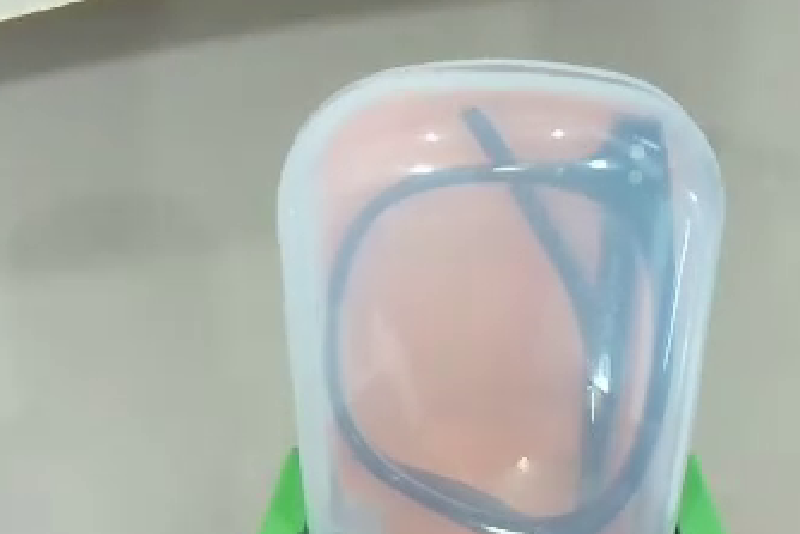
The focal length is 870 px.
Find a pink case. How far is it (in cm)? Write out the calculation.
Position in the image: (499, 290)
Opposite edges: (299, 435), (692, 423)
Size in pixels = sqrt((692 - 299)^2 + (435 - 423)^2) = 393 px
Physical size ≈ 5.6 cm
Depth = focal length * physical size / size in pixels = 870 * 5.6 / 393 = 12.4 cm
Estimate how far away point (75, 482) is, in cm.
28.9
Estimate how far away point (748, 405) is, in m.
0.323
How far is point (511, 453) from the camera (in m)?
0.121
